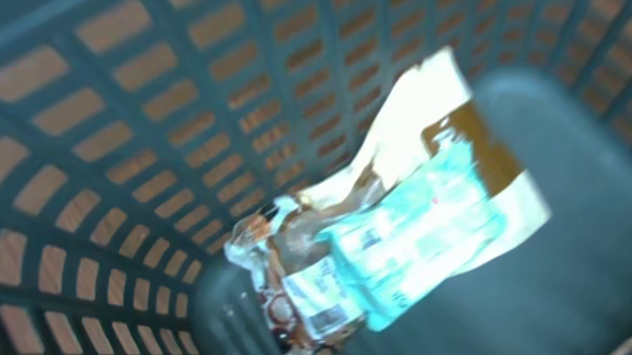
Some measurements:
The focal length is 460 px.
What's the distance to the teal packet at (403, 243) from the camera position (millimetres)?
306 millimetres
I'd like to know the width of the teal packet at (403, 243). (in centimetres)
7.0 centimetres
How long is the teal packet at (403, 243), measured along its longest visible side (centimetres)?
11.6 centimetres
